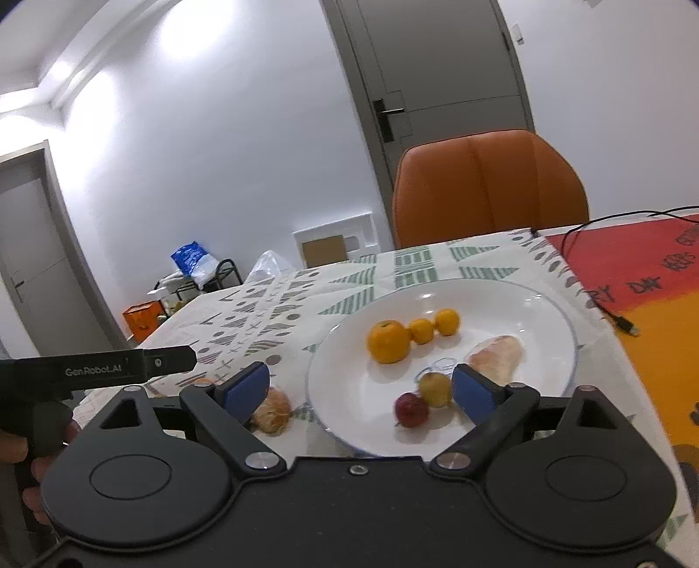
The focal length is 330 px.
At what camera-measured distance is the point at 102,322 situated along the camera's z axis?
7.083 ft

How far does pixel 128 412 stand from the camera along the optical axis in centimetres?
7.0

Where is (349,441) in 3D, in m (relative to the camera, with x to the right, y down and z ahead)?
(-0.005, 0.090, 0.179)

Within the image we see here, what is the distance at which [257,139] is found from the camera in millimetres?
1616

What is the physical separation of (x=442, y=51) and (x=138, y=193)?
83.28 inches

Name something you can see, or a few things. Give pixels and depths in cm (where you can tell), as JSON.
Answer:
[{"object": "black cable", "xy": [612, 315]}, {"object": "yellow fruit", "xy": [435, 389], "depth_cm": 21.1}, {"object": "red fruit", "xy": [411, 410], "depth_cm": 20.4}, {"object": "pale fruit", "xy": [273, 411], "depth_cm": 25.2}]

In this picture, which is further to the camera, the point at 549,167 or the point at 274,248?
the point at 274,248

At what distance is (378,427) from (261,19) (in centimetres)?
199.5

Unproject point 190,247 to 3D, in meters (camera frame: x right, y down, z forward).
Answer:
(-1.080, -0.266, 1.893)

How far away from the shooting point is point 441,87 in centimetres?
136.8

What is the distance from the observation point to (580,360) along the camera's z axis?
8.19 inches

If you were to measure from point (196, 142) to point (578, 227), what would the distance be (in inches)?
77.58

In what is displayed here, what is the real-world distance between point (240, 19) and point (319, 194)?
1.203 metres

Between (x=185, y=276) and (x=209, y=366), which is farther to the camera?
(x=185, y=276)

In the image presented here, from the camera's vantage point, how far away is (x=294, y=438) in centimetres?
23.4

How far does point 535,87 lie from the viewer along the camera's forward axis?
116.7cm

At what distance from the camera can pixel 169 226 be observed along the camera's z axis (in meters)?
1.930

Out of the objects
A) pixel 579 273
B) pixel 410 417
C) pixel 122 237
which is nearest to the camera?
pixel 410 417
